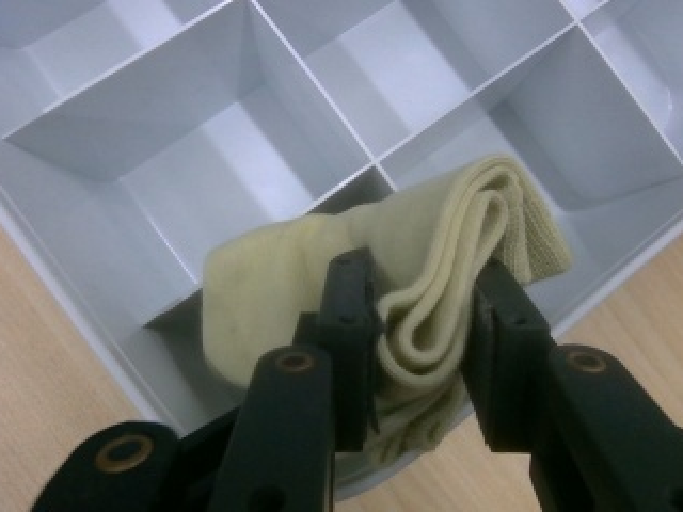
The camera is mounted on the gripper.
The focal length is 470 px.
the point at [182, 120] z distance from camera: 17 centimetres
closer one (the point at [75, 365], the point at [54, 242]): The point at [54, 242]
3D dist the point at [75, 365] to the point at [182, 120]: 10 centimetres
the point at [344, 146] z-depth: 14 centimetres
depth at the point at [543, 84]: 17 centimetres
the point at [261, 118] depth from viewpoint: 19 centimetres
